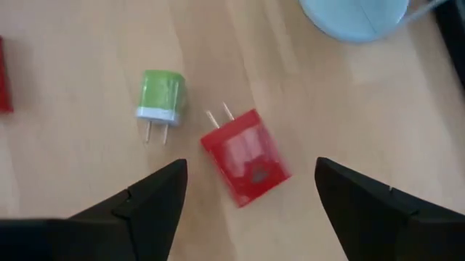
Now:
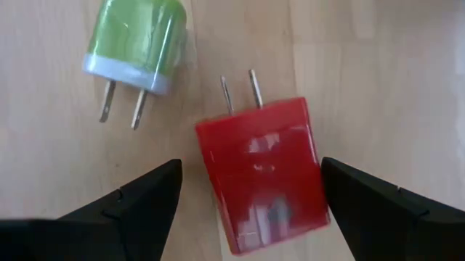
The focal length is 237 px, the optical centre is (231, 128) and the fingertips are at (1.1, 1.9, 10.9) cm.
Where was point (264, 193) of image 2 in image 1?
[247, 166]
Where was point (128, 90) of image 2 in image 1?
[157, 126]
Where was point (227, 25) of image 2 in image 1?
[208, 79]
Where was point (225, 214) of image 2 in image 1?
[228, 182]
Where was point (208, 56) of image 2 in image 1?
[200, 99]
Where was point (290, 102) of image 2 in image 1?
[247, 113]
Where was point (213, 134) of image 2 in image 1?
[211, 140]
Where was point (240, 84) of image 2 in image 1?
[220, 111]
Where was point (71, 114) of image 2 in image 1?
[127, 144]
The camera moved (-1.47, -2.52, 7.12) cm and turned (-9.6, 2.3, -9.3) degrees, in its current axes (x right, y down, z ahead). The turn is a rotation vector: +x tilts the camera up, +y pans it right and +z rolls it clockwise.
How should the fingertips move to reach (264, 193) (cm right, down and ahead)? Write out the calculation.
In image 1: (247, 166)
Lens distortion: small
Without the rotation = (247, 166) rotated by (9.6, -2.3, 9.3) degrees = (234, 127)
Parallax in y = 127 − 193 = -66 px
Pixels from centre = 127 − 128 = -1 px
Depth = (focal length × move down − pixels from centre × move ahead) / parallax = (237 × (-2.52) − (-1) × 7.12) / (-66) = (-597.24 − (-7.12)) / (-66) = -590.12 / (-66) = 8.9 cm
Right of the camera = (x − centre x) × depth / focal length = (264 − 231) × 8.9 / 237 = 1.2 cm
Down from the camera = (y − centre y) × depth / focal length = (193 − 128) × 8.9 / 237 = 2.4 cm
From the fingertips = (right, down, depth) − fingertips = (1.2, 2.4, 8.9) − (1.1, 1.9, 10.9) = (0.1, 0.5, -2.0) cm
Between the fingers? yes
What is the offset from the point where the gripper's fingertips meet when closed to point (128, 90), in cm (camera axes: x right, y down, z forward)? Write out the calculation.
In image 1: (157, 126)
Lens distortion: small
Without the rotation = (157, 126) rotated by (9.6, -2.3, 9.3) degrees = (149, 72)
Parallax in x = 149 − 128 = 21 px
Pixels from centre = 149 − 231 = -82 px
Depth = (focal length × move right − pixels from centre × move ahead) / parallax = (237 × (-1.47) − (-82) × 7.12) / 21 = (-348.39 − (-583.84)) / 21 = 235.45 / 21 = 11.2 cm
Right of the camera = (x − centre x) × depth / focal length = (128 − 231) × 11.2 / 237 = -4.9 cm
Down from the camera = (y − centre y) × depth / focal length = (90 − 128) × 11.2 / 237 = -1.8 cm
From the fingertips = (right, down, depth) − fingertips = (-4.9, -1.8, 11.2) − (1.1, 1.9, 10.9) = (-6.0, -3.7, 0.3) cm
Between the fingers? no
